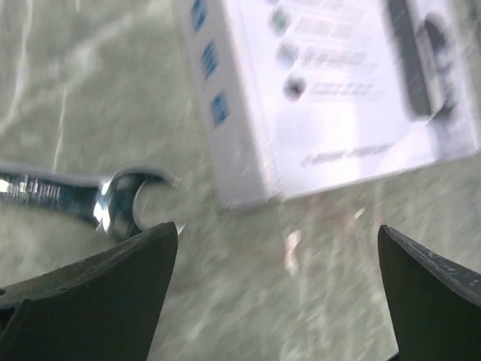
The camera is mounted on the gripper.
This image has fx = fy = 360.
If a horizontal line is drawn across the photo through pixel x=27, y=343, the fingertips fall above it.
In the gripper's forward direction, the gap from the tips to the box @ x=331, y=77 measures 12.1 cm.
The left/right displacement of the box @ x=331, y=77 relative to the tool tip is 3.1 cm to the right.
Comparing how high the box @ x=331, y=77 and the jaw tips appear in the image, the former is higher.
